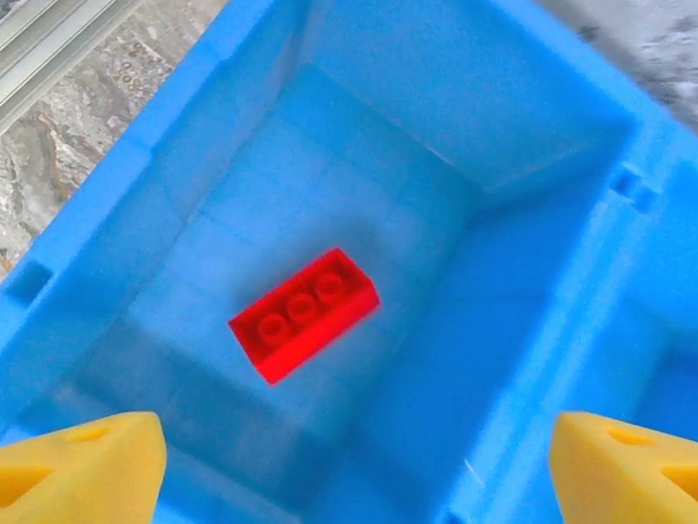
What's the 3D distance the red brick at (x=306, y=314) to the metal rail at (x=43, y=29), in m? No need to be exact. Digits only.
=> 0.22
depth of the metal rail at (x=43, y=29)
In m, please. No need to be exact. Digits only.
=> 0.27
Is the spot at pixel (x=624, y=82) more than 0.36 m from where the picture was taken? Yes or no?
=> No
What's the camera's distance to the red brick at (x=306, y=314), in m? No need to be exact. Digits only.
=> 0.22
